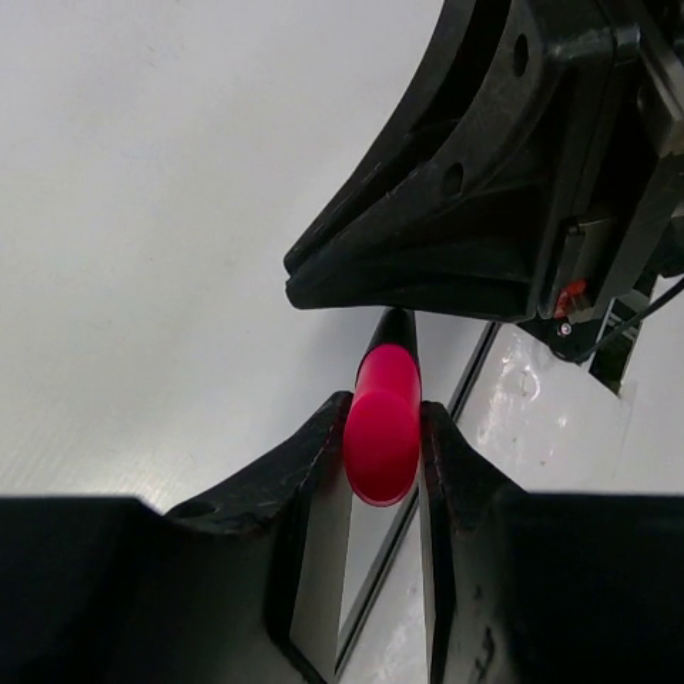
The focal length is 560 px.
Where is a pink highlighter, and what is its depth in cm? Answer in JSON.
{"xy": [372, 433], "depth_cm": 11.8}
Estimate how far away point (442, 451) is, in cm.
10.2
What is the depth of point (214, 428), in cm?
37.9
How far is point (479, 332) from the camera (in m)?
0.46
